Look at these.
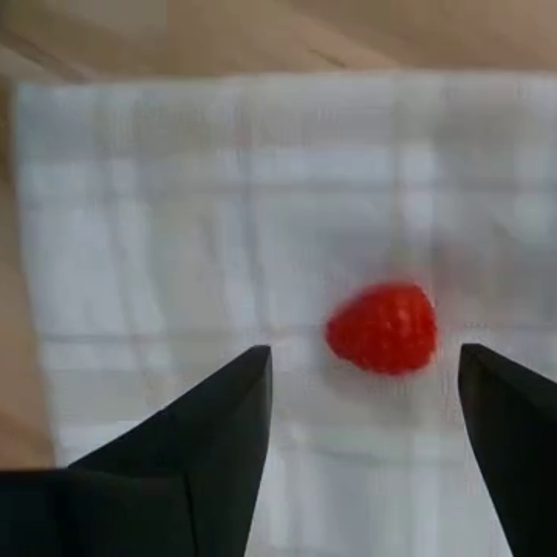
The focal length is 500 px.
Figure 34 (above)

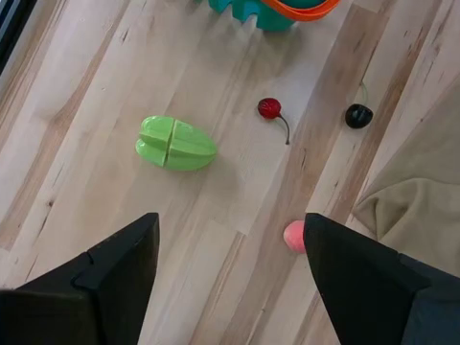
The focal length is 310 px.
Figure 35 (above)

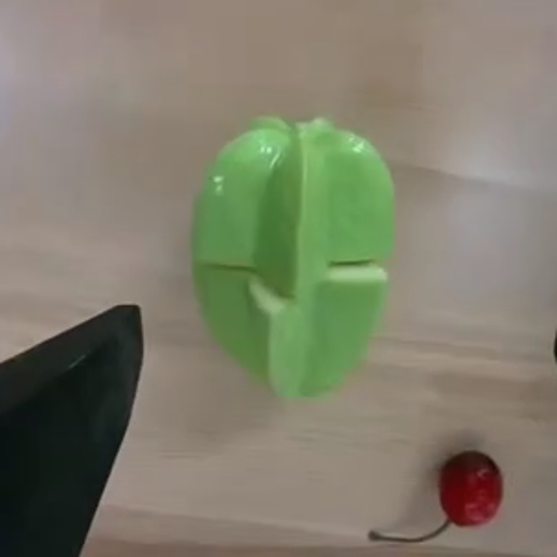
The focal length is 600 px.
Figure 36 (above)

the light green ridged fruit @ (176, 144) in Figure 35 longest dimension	0.077 meters.
